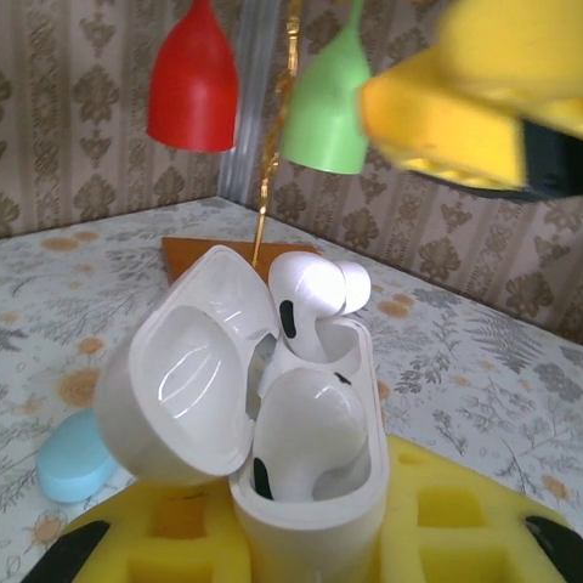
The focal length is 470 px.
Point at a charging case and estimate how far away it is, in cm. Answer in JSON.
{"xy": [180, 388], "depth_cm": 6.0}
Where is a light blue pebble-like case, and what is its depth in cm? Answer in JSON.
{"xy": [75, 464], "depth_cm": 27.0}
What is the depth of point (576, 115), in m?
0.098
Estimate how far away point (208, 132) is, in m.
0.421
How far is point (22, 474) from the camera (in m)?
0.285
